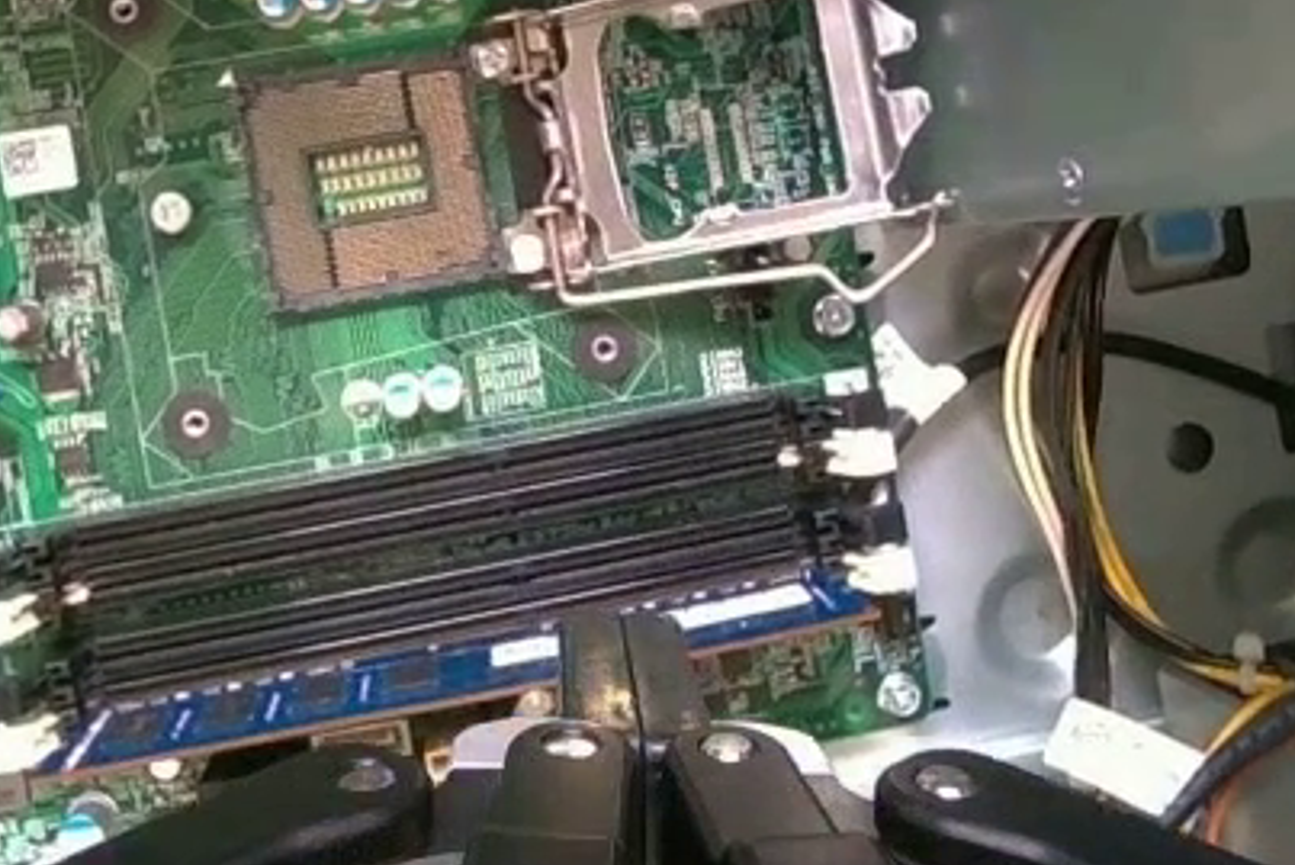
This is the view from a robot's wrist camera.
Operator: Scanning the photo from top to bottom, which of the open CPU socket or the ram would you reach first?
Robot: the open CPU socket
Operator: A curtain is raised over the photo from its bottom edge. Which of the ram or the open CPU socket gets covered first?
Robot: the ram
